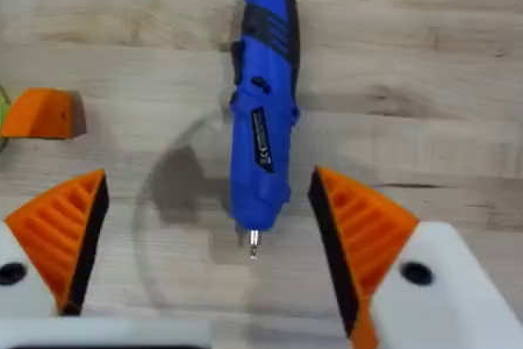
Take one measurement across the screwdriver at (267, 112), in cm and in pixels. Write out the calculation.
Physical size ≈ 5.4 cm
Edges: (231, 112), (299, 112)
Size in pixels = 299 - 231 = 68 px
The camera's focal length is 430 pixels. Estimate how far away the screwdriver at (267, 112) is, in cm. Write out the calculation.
Distance = focal length · physical size / size in pixels = 430 · 5.4 / 68 = 34.1 cm
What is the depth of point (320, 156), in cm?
36.6
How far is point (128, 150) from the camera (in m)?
0.37
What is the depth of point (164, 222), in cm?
37.2
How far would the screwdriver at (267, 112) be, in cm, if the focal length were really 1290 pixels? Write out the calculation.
Distance = focal length · physical size / size in pixels = 1290 · 5.4 / 68 = 102.4 cm
